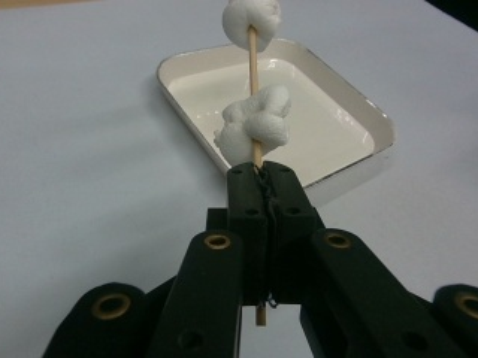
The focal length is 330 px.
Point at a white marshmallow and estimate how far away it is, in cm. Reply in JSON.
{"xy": [244, 17], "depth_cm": 16.8}
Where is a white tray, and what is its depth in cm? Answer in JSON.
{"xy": [342, 132], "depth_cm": 26.2}
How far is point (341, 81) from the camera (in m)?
0.28
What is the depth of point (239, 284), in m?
0.06
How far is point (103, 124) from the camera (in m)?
0.22
